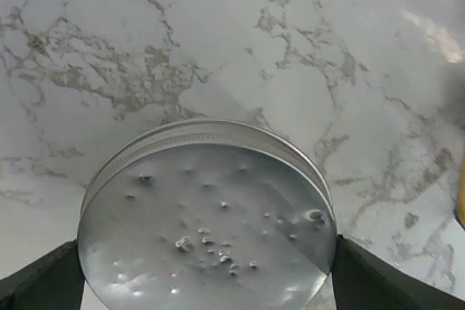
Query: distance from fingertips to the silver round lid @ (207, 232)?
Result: 1.8 centimetres
